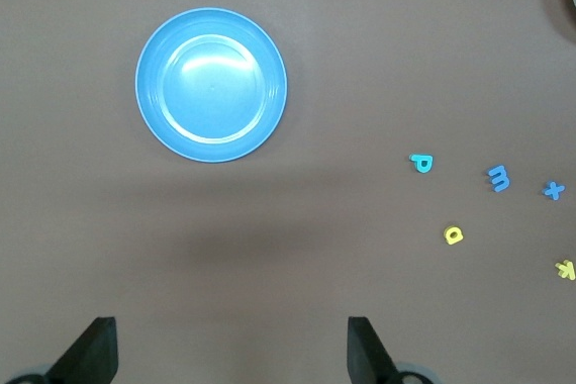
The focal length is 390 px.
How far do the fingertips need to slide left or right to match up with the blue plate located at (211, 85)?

2.1 inches to the left

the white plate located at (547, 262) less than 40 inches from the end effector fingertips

Not in frame

